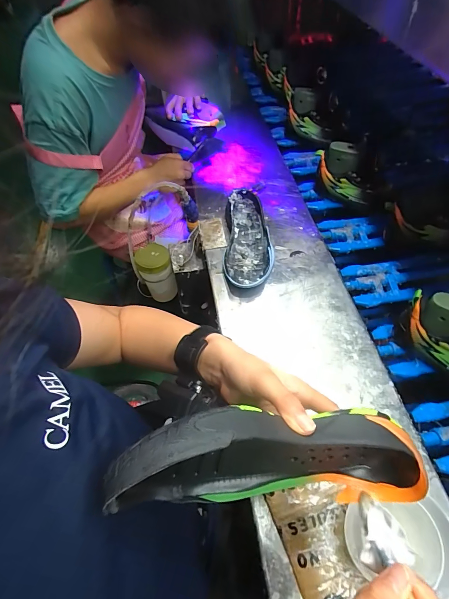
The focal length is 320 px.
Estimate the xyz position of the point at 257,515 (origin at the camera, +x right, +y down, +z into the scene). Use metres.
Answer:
(0.041, 0.263, 0.388)

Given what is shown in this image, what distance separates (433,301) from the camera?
45.3 centimetres

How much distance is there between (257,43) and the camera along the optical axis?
110.1cm

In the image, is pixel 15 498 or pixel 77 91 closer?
pixel 15 498

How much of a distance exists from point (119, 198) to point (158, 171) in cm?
10.7

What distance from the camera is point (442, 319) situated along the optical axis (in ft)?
1.506

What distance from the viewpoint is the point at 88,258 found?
112.0cm

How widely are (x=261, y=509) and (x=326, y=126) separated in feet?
3.009

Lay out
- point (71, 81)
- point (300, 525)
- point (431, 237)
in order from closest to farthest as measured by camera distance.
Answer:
point (300, 525), point (71, 81), point (431, 237)

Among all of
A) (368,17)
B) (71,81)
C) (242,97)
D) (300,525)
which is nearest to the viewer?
(300,525)

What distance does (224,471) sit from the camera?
0.258 metres

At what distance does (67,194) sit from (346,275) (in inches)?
23.70

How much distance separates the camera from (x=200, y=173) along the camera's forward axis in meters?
0.804

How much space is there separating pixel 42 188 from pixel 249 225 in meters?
0.430

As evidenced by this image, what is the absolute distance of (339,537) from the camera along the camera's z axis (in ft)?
1.198

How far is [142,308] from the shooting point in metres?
0.419

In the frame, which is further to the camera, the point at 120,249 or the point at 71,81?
the point at 120,249

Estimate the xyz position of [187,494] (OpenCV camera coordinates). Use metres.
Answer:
(-0.029, 0.151, 0.247)

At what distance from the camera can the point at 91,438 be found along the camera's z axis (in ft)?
0.755

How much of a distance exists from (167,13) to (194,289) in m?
0.502

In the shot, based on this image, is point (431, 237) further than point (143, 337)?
Yes

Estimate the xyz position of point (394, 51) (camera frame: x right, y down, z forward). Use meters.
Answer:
(0.699, -1.018, 1.304)

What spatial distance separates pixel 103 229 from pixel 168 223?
0.173 meters
